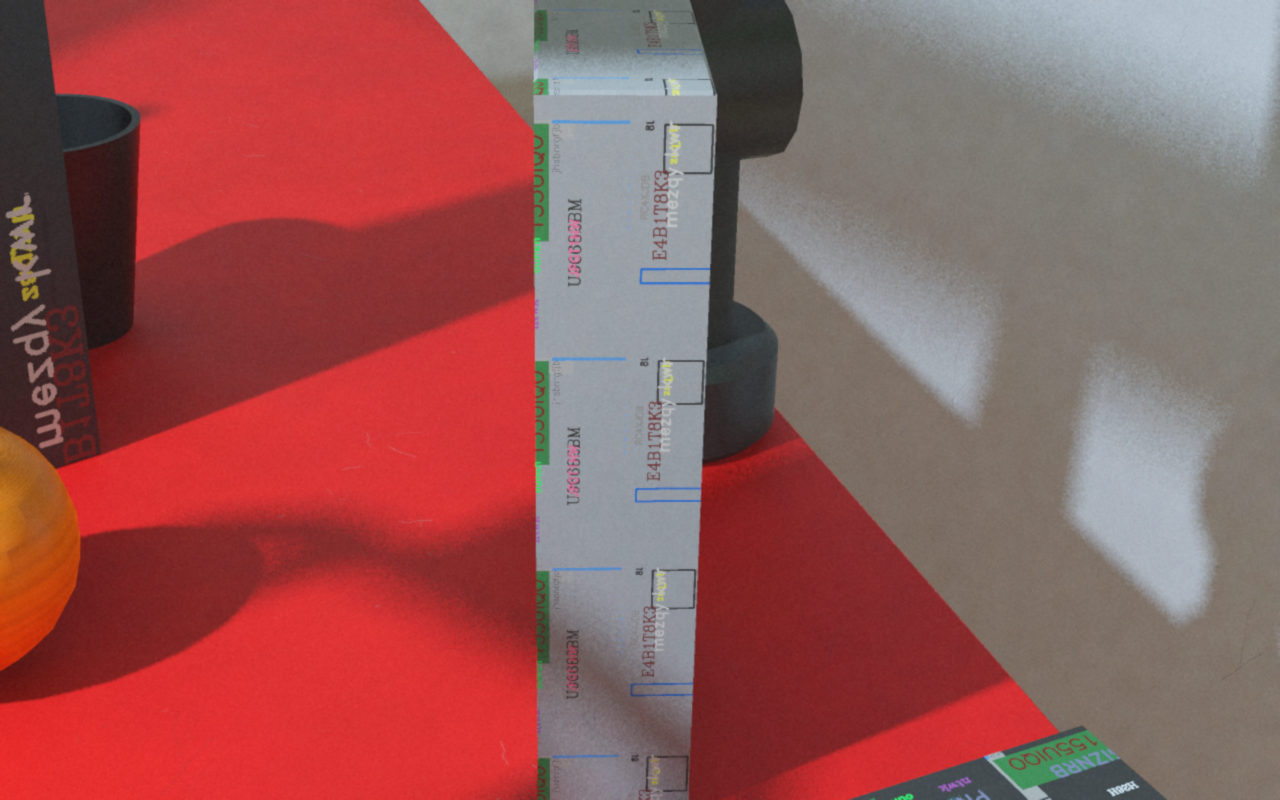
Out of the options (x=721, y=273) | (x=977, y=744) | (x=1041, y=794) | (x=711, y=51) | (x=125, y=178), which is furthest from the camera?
(x=125, y=178)

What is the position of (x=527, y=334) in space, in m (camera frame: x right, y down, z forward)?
(-0.042, -0.025, 0.690)

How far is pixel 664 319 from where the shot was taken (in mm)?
386

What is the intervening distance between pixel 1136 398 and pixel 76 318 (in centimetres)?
67.8

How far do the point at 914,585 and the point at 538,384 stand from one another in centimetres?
18.9

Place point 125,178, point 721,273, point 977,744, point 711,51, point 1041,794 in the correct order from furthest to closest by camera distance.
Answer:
1. point 125,178
2. point 721,273
3. point 711,51
4. point 977,744
5. point 1041,794

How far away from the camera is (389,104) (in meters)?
0.936

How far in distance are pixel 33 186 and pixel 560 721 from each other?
0.806 ft

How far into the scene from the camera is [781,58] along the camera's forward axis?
55.7 cm

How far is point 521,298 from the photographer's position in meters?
0.720

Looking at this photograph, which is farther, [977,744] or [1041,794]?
[977,744]

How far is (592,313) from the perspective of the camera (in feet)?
1.261

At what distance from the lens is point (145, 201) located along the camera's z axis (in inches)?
31.73

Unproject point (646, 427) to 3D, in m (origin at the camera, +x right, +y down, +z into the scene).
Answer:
(0.001, 0.006, 0.397)

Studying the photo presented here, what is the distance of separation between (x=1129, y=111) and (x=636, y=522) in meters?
0.713

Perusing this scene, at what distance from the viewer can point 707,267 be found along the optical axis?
38.1 cm

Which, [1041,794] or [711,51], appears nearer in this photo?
[1041,794]

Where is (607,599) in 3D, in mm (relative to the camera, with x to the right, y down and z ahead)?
(-7, 45, 417)

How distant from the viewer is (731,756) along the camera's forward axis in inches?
18.33

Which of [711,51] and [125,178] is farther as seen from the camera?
[125,178]

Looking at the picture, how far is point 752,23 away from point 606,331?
20.1 cm

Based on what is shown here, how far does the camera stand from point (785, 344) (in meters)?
1.575

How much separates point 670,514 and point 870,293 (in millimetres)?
1010
